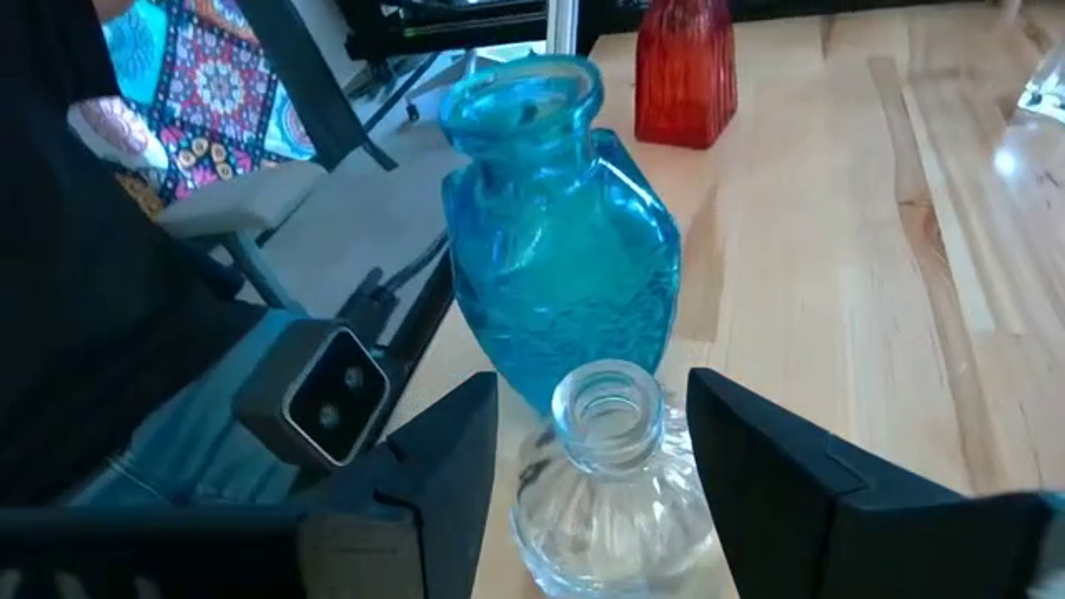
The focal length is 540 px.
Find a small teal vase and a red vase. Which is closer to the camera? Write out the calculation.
Small teal vase: pixel (563, 233), depth ≈ 15.1 cm
Red vase: pixel (686, 52), depth ≈ 30.8 cm
Depths: 15.1 < 30.8
Closer to the camera: small teal vase
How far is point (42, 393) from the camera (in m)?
0.368
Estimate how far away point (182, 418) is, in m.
0.442
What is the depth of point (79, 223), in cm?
40.2
